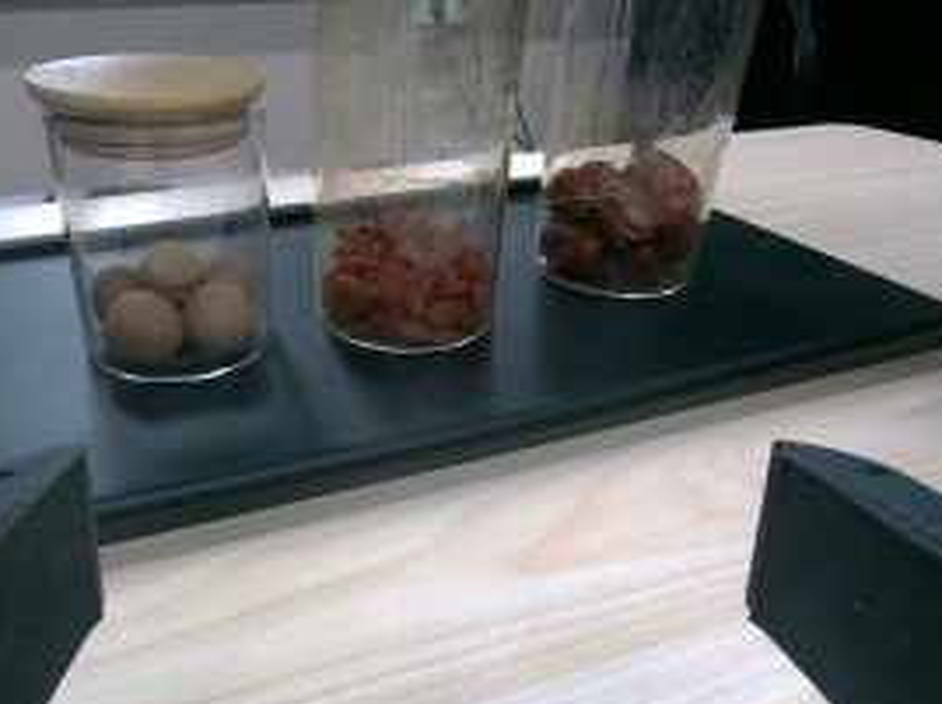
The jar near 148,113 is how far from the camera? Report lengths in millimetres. 195 millimetres, roughly.
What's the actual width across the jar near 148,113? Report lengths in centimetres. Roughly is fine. Something like 6 centimetres.
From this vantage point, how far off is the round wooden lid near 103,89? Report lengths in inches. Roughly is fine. That's 8 inches.
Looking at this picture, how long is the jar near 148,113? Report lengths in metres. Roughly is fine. I'd guess 0.09 metres.
